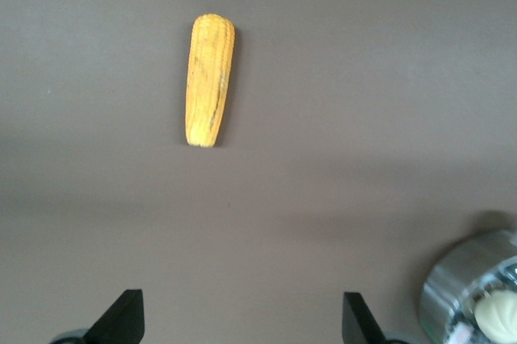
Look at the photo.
### Give the sideways, vertical and forward/back distances from the fingertips to the yellow cob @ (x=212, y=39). In centimeters, please. Answer in JSON. Count right and down and forward as positive.
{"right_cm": -5.1, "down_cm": -18.8, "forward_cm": 24.4}

